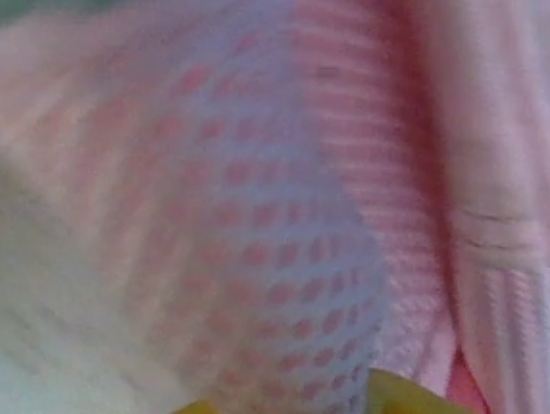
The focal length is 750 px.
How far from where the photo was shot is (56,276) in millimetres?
119

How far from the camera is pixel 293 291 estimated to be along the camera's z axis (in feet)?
0.228

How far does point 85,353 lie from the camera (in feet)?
0.413

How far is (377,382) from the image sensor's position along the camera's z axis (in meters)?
0.087

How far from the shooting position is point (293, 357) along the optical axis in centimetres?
7.1

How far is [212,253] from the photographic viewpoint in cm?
6.7
